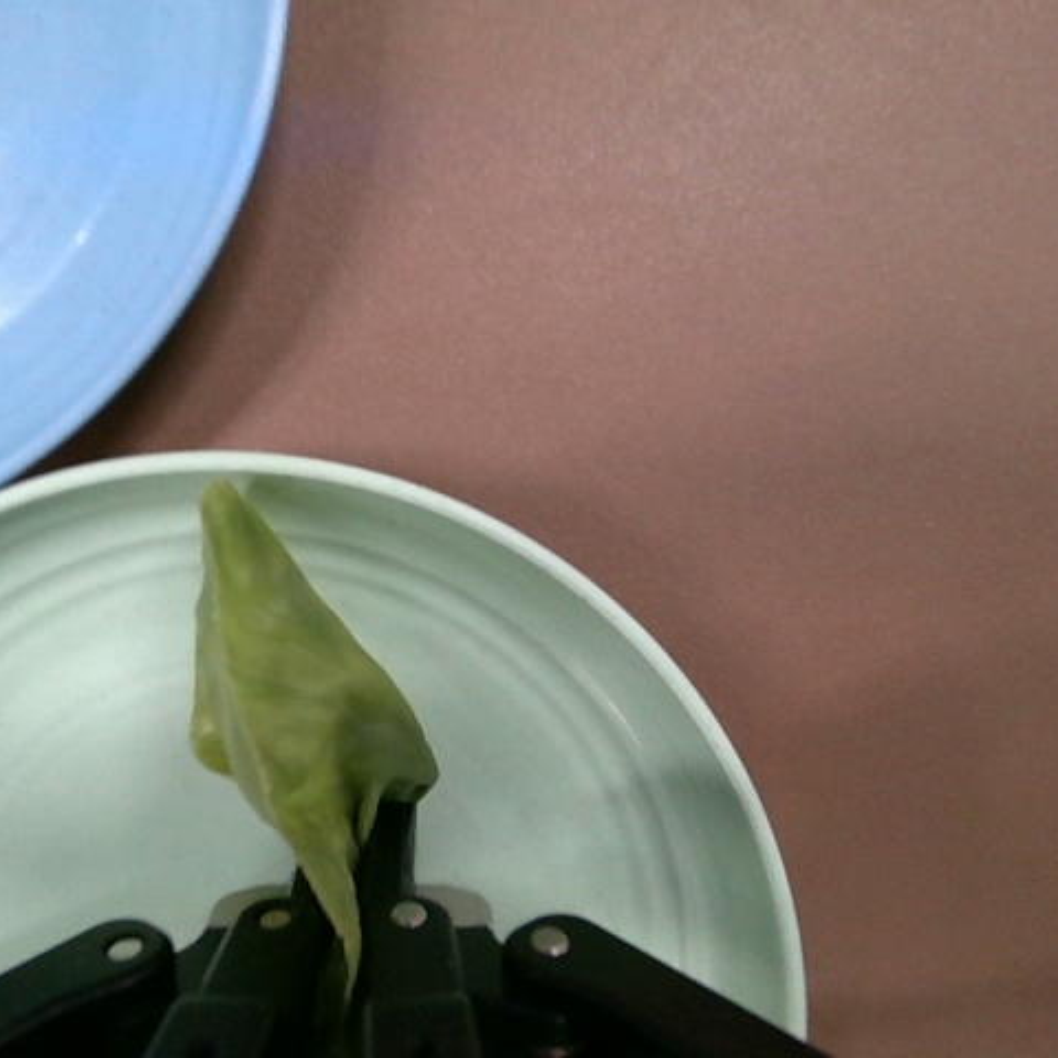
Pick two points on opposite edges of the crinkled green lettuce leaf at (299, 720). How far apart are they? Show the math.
Physical size ≈ 3.1 cm
Opposite edges: (218, 775), (380, 668)
Apparent size = √((380 − 218)² + (775 − 668)²) = 194 px
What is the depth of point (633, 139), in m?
0.157
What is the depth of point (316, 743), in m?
0.120
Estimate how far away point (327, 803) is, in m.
0.118
